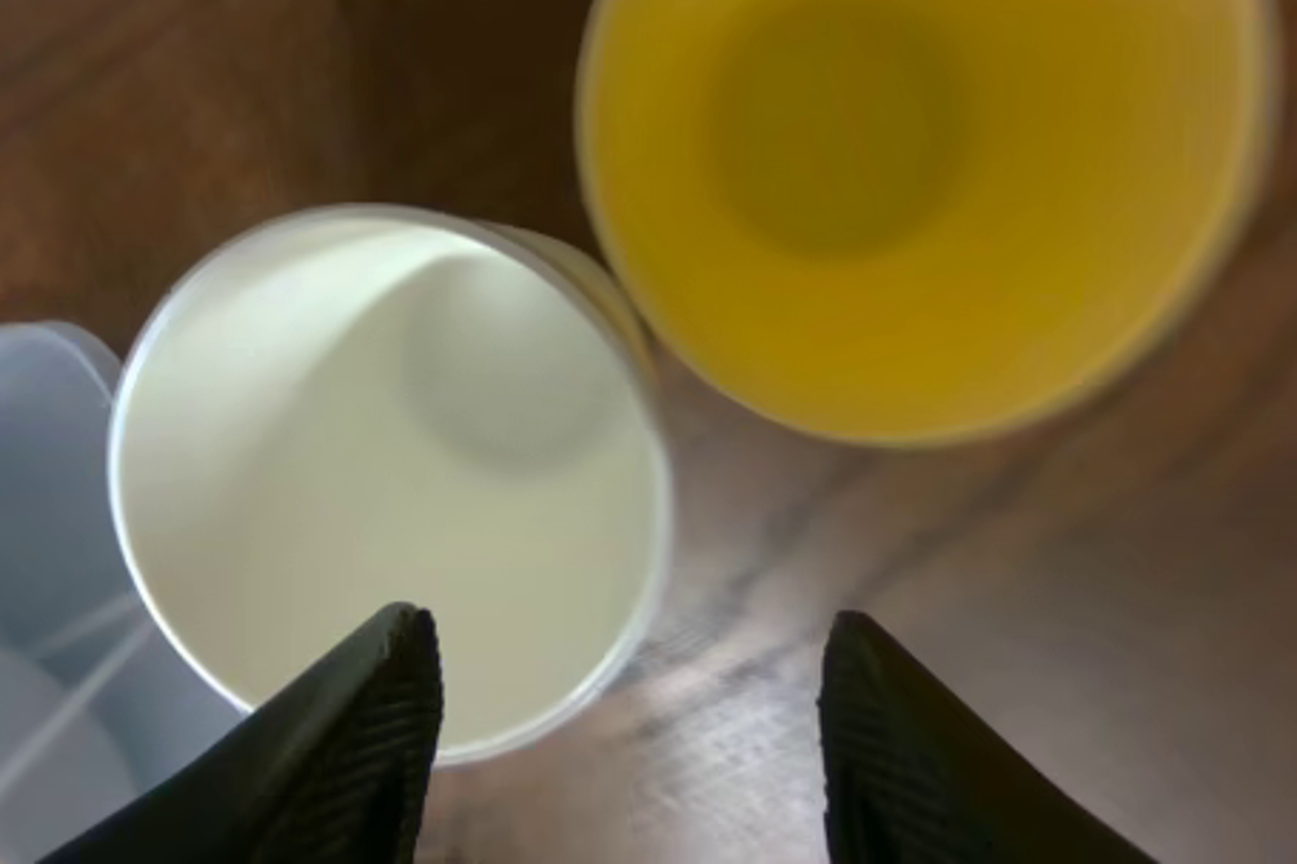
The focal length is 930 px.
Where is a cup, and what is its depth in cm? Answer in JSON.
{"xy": [927, 69], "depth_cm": 17.8}
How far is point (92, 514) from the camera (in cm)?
22.0
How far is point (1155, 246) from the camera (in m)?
0.109
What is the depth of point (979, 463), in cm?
19.6
